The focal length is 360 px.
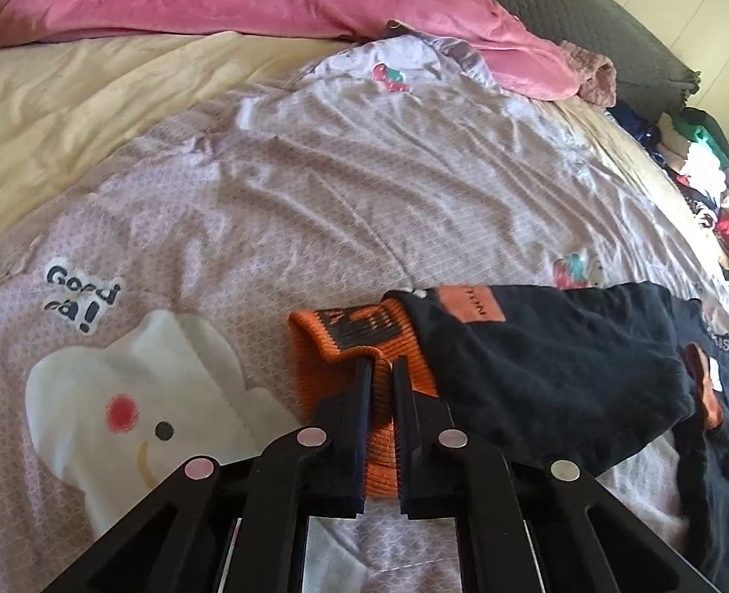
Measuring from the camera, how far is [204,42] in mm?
317

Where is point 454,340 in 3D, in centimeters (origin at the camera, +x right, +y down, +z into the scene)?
(4.0, 1.9, 15.6)

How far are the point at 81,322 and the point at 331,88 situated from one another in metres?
0.29

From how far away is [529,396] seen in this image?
0.515ft

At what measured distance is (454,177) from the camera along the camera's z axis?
9.91 inches

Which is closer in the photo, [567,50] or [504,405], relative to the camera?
[504,405]

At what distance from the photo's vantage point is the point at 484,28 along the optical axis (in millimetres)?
554

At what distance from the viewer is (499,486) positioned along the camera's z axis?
0.06m

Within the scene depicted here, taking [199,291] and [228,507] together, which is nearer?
[228,507]

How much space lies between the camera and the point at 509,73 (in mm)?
619

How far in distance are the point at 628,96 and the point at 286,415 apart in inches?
84.85

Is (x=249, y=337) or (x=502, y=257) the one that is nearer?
(x=249, y=337)

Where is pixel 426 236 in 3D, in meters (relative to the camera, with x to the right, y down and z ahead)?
(0.037, -0.036, 0.213)

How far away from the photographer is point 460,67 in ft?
1.64

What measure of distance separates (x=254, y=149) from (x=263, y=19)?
34.4cm

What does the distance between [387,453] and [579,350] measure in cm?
14.9

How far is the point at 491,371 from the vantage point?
15.5cm
